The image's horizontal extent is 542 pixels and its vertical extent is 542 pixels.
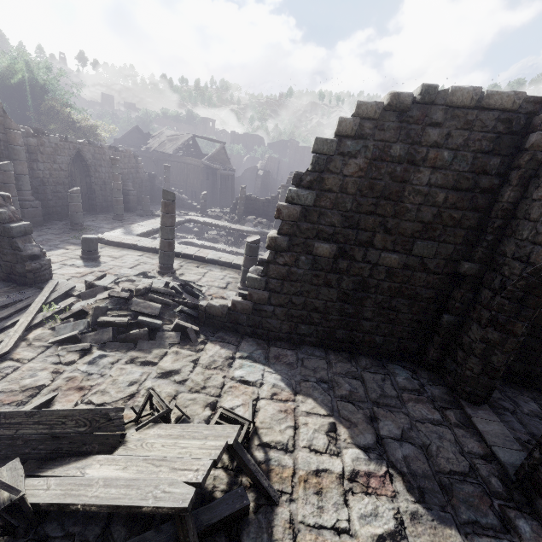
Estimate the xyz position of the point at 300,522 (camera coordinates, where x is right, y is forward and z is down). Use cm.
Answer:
(44, 398, 366)

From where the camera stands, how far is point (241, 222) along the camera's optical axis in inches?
949

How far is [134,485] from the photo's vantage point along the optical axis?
3.38 meters

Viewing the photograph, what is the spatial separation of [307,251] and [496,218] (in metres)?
4.31

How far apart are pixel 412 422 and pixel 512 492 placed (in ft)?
5.70

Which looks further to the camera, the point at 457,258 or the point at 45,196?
the point at 45,196

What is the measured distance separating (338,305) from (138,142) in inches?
1747

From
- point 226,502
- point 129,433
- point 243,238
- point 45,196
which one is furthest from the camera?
point 243,238

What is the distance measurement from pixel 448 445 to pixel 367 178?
19.6ft

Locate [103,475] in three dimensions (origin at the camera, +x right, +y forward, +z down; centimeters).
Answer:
(-224, 367, 274)

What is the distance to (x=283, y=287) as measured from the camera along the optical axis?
25.2 feet

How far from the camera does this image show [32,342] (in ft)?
21.0

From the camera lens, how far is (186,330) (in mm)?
7497

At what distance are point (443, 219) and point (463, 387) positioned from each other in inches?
160

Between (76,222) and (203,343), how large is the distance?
40.6 ft

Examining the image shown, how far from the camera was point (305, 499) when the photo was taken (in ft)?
14.0

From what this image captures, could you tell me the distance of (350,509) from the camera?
4.22 metres

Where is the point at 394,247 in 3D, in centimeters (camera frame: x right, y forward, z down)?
(318, 701, -60)

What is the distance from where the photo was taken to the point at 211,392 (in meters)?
5.97

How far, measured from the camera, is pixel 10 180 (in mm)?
11056

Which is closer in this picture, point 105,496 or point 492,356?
point 105,496

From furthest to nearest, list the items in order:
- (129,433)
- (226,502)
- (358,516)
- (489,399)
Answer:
1. (489,399)
2. (129,433)
3. (358,516)
4. (226,502)

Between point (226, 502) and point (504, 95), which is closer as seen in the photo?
point (226, 502)
